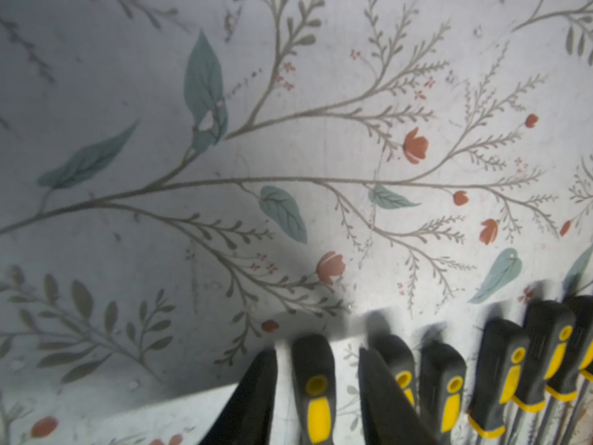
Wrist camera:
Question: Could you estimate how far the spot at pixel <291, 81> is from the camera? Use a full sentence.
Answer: The range from the camera to the spot at pixel <291, 81> is 75 millimetres.

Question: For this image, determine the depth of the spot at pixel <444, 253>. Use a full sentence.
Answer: The camera is separated from the spot at pixel <444, 253> by 102 millimetres.

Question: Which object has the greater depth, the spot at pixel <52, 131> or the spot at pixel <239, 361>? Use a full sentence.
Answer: Between the spot at pixel <52, 131> and the spot at pixel <239, 361>, the greater distance from the camera belongs to the spot at pixel <239, 361>.

